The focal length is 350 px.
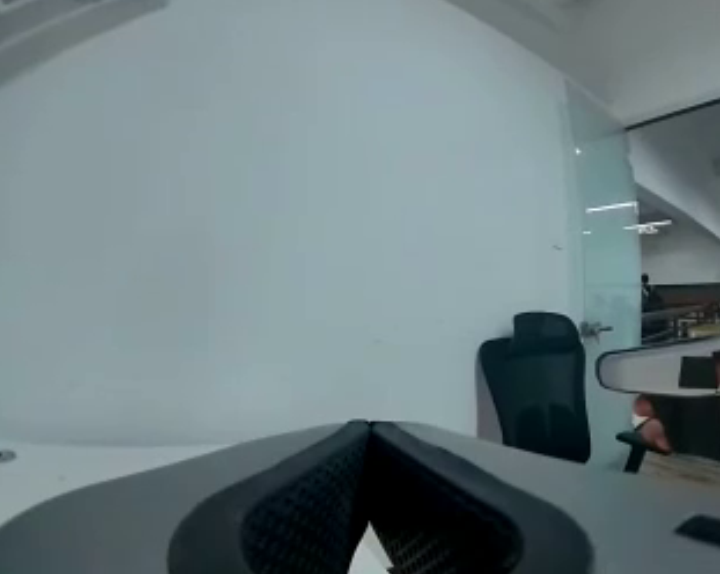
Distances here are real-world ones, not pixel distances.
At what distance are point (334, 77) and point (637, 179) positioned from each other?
2895 mm

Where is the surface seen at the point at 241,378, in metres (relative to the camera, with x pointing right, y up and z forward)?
(-0.321, -0.253, 0.924)

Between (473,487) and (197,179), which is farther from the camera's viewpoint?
(197,179)

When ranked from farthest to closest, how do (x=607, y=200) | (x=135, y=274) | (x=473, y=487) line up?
(x=607, y=200) > (x=135, y=274) > (x=473, y=487)

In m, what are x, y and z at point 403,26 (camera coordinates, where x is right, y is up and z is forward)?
(0.172, 1.034, 1.159)

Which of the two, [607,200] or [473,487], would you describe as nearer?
[473,487]

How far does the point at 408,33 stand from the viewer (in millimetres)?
1168

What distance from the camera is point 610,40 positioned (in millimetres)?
1830

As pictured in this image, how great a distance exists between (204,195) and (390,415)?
88.7cm

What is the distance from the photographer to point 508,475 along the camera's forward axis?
0.250 feet

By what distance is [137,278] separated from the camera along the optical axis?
0.800m

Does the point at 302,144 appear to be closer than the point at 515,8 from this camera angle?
Yes

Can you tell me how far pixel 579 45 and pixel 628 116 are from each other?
0.753 metres

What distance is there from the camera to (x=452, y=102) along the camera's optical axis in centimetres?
126.3

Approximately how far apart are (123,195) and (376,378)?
90.2cm

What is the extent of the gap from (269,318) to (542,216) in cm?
132.4

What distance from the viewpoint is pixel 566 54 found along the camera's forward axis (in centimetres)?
174.4

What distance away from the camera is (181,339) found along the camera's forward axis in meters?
0.853

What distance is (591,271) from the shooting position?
5.491 feet

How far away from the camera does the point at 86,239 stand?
73.9 cm

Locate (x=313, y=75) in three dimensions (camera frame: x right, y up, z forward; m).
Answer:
(-0.154, 0.681, 0.999)

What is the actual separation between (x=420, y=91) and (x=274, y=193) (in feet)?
2.337

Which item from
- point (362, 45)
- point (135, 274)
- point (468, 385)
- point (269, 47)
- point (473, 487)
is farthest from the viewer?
point (468, 385)
